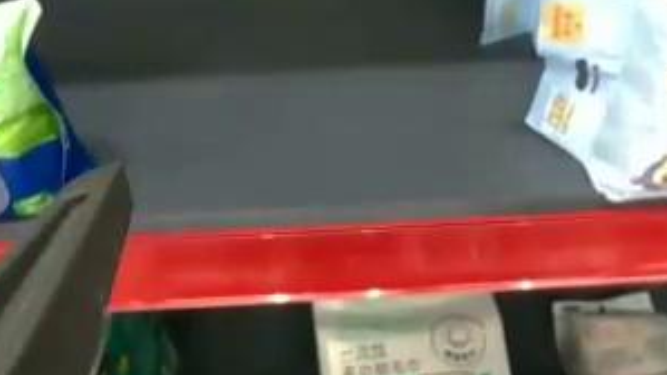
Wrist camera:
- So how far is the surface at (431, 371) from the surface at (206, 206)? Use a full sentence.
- The distance of the surface at (431, 371) from the surface at (206, 206) is about 34.1 cm.
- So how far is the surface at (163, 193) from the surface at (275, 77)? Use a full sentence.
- The distance of the surface at (163, 193) from the surface at (275, 77) is about 12.0 cm.
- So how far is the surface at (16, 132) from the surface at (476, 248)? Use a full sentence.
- The distance of the surface at (16, 132) from the surface at (476, 248) is about 22.2 cm.
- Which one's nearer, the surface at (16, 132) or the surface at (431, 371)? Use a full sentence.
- Looking at the surface at (16, 132) and the surface at (431, 371), the camera sits closer to the surface at (16, 132).
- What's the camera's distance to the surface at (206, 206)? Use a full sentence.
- The estimated depth of the surface at (206, 206) from the camera is 36.7 cm.
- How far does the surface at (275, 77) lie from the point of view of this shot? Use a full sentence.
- Measured from the camera, the surface at (275, 77) is 45.8 cm away.
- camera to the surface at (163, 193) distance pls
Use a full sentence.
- The z-distance from the camera to the surface at (163, 193) is 37.7 cm.
